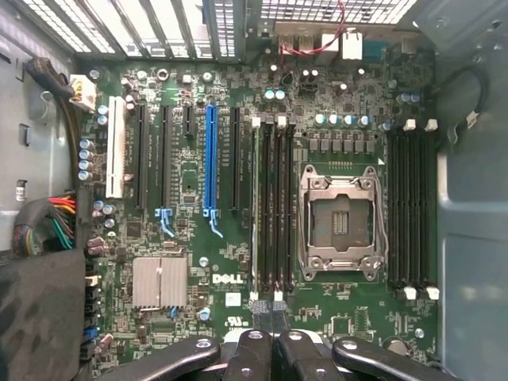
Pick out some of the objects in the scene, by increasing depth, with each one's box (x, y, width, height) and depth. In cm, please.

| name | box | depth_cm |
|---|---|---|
| multicolored wire bundle | [13, 194, 63, 64] | 20.2 |
| black cable | [12, 199, 45, 60] | 20.6 |
| black cable | [25, 57, 54, 133] | 21.4 |
| black cable | [435, 65, 55, 49] | 23.3 |
| silver heatsink | [133, 257, 54, 52] | 26.5 |
| green computer motherboard | [82, 52, 355, 323] | 27.6 |

